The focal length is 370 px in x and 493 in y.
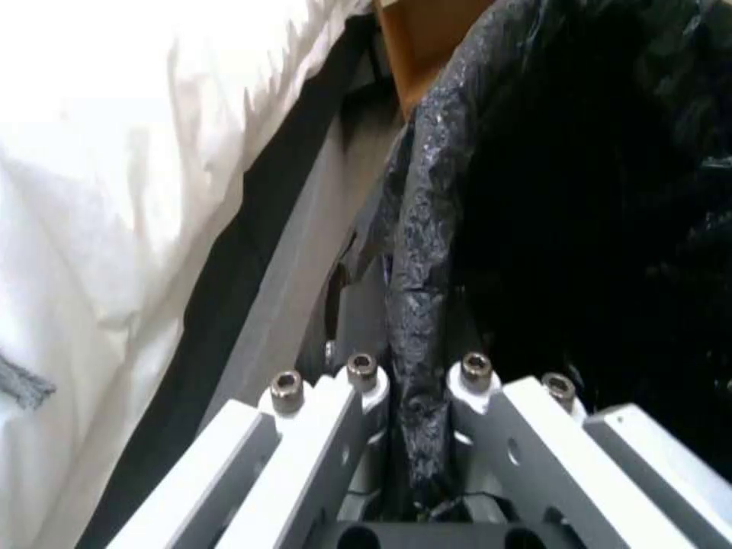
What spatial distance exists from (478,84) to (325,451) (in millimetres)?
94

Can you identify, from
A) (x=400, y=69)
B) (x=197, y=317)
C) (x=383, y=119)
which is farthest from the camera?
(x=383, y=119)

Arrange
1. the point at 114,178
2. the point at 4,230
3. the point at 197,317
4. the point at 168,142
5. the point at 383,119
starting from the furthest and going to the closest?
the point at 383,119 > the point at 197,317 > the point at 168,142 > the point at 114,178 > the point at 4,230

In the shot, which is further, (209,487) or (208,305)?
(208,305)

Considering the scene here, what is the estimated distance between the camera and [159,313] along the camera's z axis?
0.341 m

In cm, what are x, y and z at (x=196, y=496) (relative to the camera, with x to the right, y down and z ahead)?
(-3.2, 3.0, 6.7)

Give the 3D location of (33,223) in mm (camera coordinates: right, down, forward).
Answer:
(-220, -26, 240)

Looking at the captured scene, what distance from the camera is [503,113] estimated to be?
13.6cm

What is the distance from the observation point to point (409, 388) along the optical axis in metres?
0.096

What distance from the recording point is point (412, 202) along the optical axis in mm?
109

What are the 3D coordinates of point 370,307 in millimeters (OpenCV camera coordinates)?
(1, 7, 114)

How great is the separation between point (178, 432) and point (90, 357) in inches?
5.53

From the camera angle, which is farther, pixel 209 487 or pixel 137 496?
pixel 137 496

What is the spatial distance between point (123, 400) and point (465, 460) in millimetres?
315

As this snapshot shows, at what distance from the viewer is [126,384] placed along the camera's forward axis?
12.21 inches

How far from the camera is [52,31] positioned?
27.9 centimetres

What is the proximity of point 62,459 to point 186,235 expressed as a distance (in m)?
0.169

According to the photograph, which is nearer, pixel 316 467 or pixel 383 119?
pixel 316 467

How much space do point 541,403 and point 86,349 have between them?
304 mm

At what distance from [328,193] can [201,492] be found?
70.8 cm

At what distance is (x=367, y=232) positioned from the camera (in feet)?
0.461

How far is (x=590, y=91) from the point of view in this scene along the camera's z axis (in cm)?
15.1

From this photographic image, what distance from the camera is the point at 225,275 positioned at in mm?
472
